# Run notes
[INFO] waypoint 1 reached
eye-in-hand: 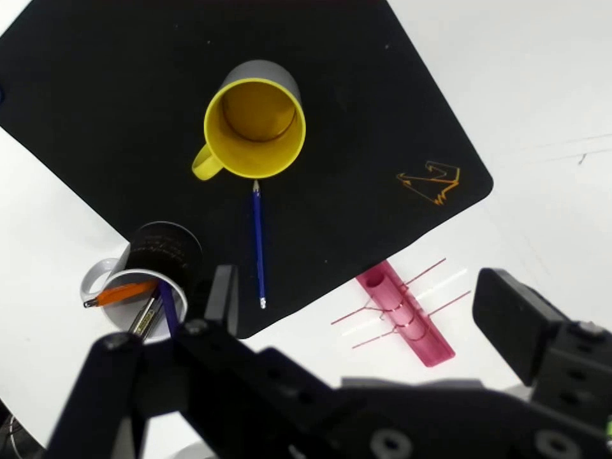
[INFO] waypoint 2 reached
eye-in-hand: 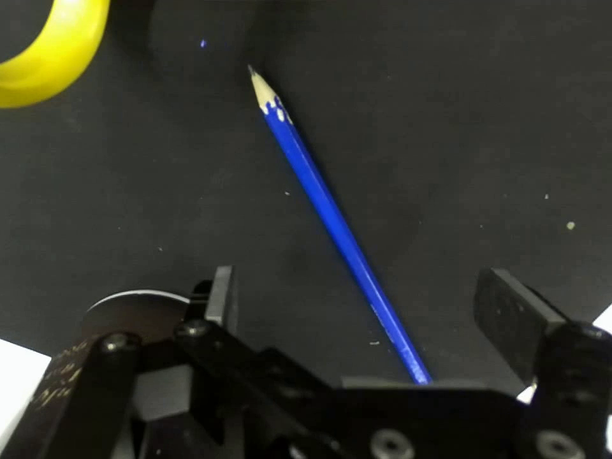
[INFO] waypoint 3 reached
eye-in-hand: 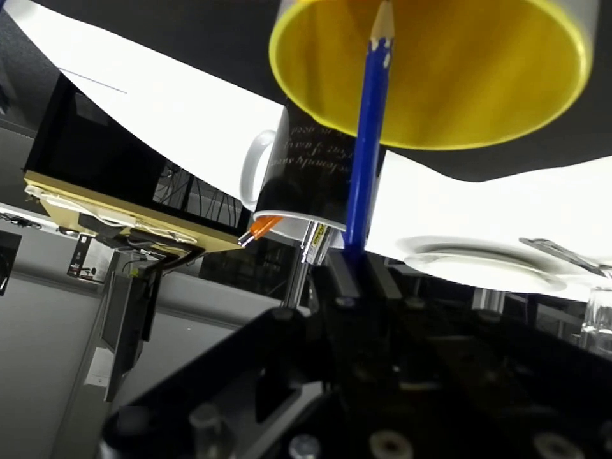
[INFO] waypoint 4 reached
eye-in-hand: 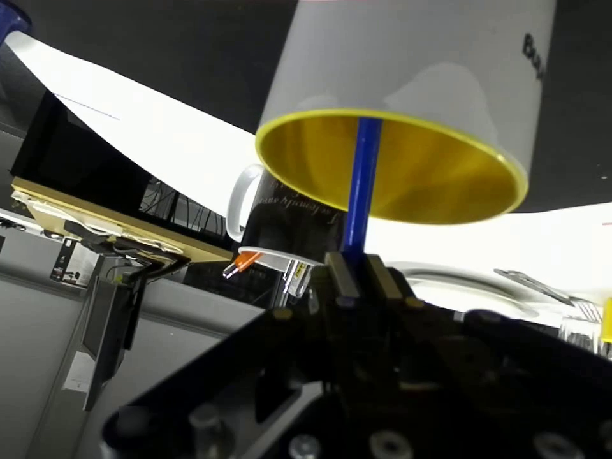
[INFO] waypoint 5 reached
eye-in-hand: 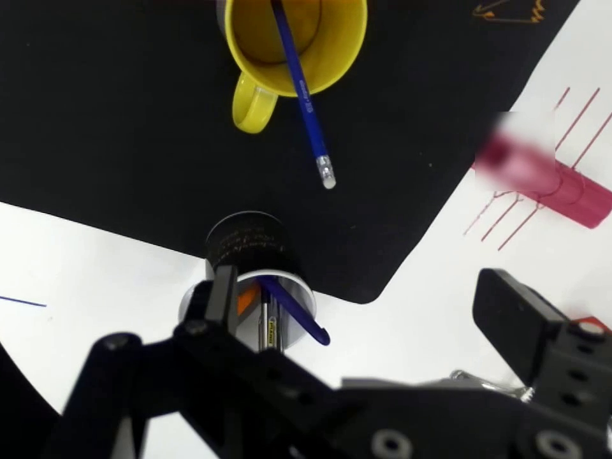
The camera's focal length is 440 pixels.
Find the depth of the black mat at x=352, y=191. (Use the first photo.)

0.482 metres

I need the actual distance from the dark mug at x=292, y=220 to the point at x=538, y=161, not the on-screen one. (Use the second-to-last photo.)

0.163 metres

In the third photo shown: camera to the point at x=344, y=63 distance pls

0.161 metres

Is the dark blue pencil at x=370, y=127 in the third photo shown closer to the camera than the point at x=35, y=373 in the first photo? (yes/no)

yes

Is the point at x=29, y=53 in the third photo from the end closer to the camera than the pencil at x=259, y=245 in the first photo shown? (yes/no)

no

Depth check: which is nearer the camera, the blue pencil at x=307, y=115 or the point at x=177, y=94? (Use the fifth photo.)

the blue pencil at x=307, y=115

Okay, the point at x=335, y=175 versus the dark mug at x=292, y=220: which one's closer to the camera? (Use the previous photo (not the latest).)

the point at x=335, y=175

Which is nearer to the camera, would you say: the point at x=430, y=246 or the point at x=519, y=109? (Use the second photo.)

the point at x=519, y=109

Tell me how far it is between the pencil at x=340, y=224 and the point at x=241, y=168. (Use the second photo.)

0.045 metres

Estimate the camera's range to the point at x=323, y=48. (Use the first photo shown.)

0.410 metres

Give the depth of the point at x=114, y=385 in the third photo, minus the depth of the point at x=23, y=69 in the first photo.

0.863 metres

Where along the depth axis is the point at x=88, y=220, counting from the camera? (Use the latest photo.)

0.375 metres

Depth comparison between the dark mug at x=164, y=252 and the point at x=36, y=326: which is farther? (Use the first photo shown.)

the point at x=36, y=326

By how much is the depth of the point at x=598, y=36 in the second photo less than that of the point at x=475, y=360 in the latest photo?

0.451 metres

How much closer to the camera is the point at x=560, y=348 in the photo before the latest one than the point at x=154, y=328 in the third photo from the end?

3.801 metres

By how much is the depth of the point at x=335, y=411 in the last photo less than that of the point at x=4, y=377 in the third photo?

3.198 metres

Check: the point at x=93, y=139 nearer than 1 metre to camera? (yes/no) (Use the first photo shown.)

yes

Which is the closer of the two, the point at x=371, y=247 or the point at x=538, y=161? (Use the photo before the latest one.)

the point at x=538, y=161

